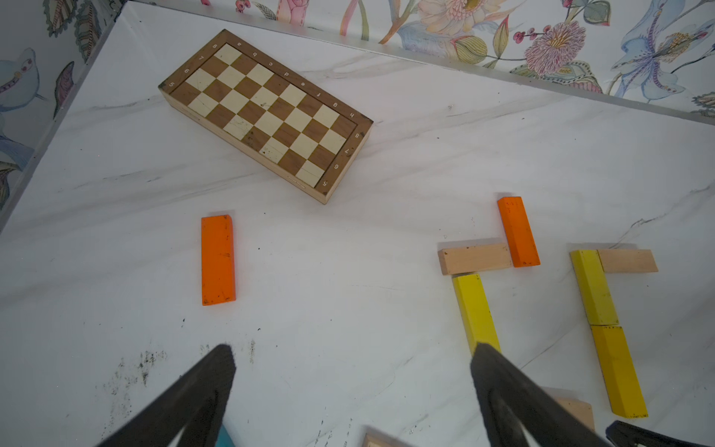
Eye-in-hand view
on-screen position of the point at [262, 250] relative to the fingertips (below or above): Above.
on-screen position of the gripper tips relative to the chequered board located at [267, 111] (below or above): Below.
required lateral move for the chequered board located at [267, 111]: Left.
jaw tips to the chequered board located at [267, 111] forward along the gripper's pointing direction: 0.272 m.
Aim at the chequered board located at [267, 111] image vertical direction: Up.
